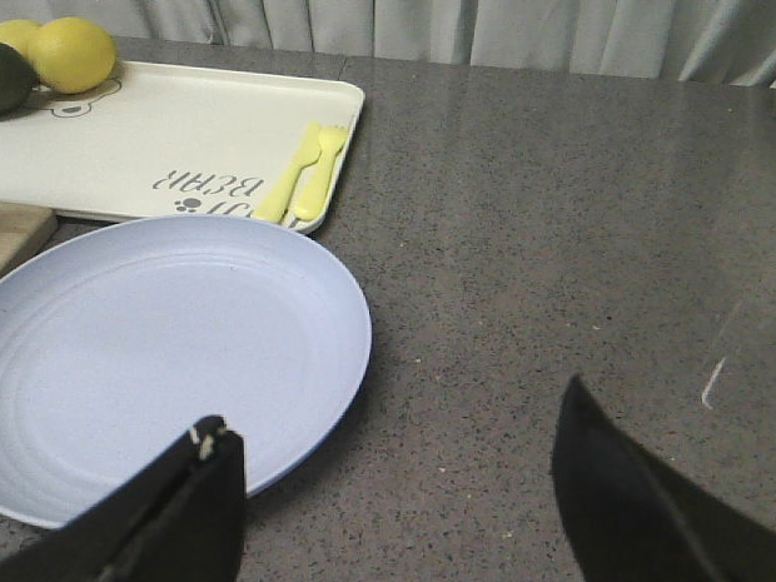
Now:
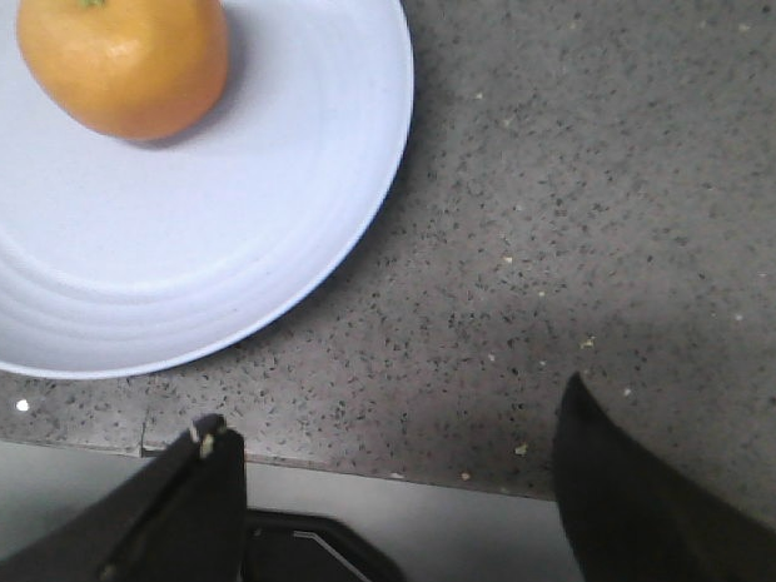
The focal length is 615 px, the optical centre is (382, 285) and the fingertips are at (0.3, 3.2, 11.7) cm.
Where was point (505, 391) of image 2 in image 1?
[443, 574]
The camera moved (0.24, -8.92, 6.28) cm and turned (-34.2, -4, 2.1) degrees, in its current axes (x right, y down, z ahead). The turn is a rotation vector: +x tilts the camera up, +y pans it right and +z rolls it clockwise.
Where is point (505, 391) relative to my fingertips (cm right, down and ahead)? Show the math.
Match in image 1: (443, 574)
Lens distortion: small
Without the rotation = (443, 574) rotated by (34.2, 4, -2.1) degrees = (484, 185)
Parallax in y = 185 − 391 = -206 px
Pixels from centre = 185 − 285 = -100 px
Depth = (focal length × move down − pixels from centre × move ahead) / parallax = (615 × (-8.92) − (-100) × 6.28) / (-206) = (-5485.8 − (-628)) / (-206) = -4857.8 / (-206) = 23.6 cm
Right of the camera = (x − centre x) × depth / focal length = (505 − 382) × 23.6 / 615 = 4.7 cm
Down from the camera = (y − centre y) × depth / focal length = (391 − 285) × 23.6 / 615 = 4.1 cm
Offset = (right, down, depth) − fingertips = (4.7, 4.1, 23.6) − (0.3, 3.2, 11.7) = (4.4, 0.9, 11.9) cm
If I closed now, would that point be between the fingertips? no
